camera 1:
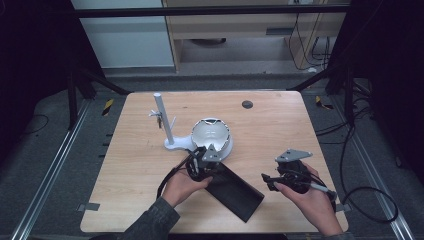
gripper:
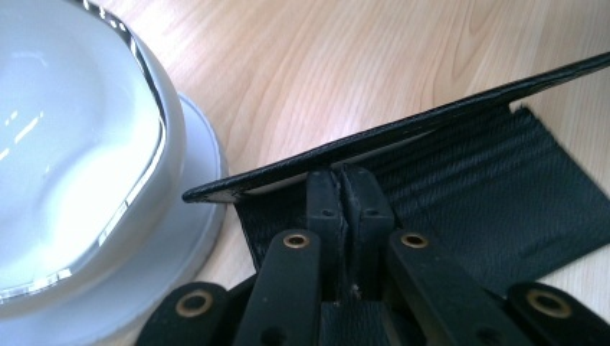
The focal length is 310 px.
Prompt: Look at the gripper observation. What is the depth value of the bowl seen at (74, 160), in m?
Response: 0.182

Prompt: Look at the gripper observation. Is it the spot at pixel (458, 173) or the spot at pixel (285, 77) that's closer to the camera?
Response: spot at pixel (458, 173)

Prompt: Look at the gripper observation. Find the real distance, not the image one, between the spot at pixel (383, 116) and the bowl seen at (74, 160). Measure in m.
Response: 0.193

